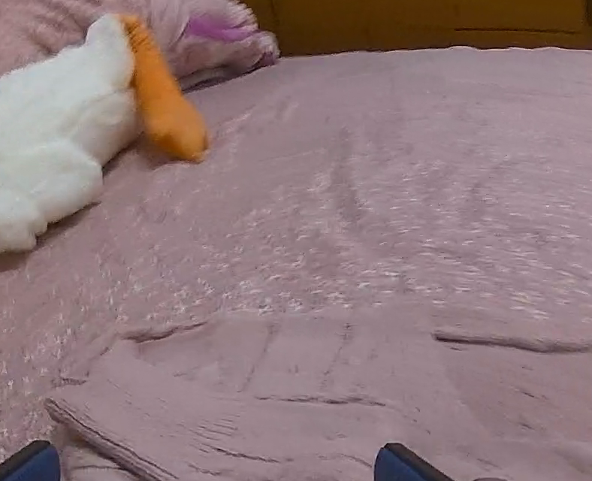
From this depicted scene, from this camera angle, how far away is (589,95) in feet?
2.80

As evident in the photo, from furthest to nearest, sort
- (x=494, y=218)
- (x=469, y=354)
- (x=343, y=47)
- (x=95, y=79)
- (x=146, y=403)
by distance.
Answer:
(x=343, y=47) → (x=95, y=79) → (x=494, y=218) → (x=469, y=354) → (x=146, y=403)

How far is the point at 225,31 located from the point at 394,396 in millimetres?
1273

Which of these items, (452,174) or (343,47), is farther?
(343,47)

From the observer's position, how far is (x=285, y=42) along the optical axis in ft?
7.74

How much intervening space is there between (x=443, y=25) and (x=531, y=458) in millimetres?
2203

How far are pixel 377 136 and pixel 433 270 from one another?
1.126 ft

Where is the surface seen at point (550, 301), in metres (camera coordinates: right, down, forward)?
(0.176, 0.036, 0.357)

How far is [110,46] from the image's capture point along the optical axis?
2.597 ft

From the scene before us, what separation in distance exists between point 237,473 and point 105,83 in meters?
0.67

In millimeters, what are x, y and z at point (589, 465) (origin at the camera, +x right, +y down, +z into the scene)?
(139, 96, 217)

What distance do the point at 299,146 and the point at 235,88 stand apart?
567 mm

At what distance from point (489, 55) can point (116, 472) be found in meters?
1.34

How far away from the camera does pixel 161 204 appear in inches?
24.67

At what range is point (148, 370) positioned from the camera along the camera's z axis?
0.30m

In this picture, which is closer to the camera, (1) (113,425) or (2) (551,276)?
(1) (113,425)

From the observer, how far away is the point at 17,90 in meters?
0.65

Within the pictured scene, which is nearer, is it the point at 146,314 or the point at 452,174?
the point at 146,314

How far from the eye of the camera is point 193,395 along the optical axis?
0.29m

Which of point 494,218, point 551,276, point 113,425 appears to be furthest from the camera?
point 494,218

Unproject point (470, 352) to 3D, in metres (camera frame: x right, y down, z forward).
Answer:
(0.104, 0.063, 0.316)

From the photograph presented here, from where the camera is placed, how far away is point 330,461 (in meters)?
0.22

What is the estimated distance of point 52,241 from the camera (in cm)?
59.4
